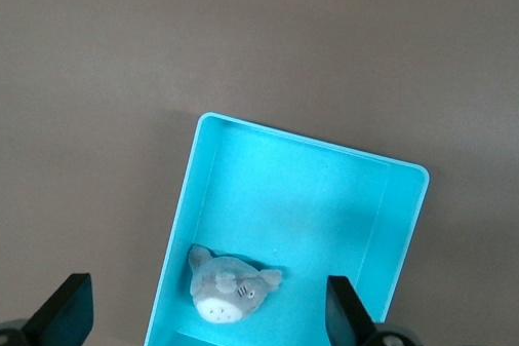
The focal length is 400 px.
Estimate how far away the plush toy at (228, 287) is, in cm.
46.6
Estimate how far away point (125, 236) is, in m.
0.547
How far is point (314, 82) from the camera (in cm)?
50.0
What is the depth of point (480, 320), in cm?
49.7
